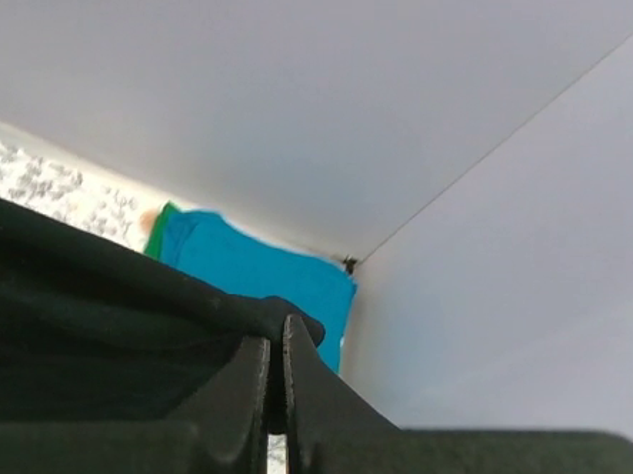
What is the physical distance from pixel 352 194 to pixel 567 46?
286 millimetres

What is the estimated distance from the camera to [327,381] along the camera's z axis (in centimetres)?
9.8

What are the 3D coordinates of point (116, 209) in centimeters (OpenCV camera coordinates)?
(-23.9, -3.3, 65.7)

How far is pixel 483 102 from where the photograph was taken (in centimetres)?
57.9

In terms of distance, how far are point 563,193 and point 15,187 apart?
56.2cm

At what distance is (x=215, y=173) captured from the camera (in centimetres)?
69.8

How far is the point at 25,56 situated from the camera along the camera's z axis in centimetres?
57.9

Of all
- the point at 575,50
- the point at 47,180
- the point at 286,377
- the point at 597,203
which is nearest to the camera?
the point at 286,377

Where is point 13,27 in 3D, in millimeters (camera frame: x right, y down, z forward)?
(-307, -212, 553)

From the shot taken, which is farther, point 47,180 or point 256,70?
point 47,180

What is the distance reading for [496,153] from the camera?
0.619m

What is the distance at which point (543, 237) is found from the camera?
0.507m

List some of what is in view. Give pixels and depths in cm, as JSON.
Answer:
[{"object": "folded teal-blue t-shirt", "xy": [253, 281], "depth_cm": 65.0}]

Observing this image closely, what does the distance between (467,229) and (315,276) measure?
7.58 inches

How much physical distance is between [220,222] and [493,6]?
36.7 centimetres

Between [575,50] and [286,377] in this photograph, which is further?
[575,50]

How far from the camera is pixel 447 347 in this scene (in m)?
0.565

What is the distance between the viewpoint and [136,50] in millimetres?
564
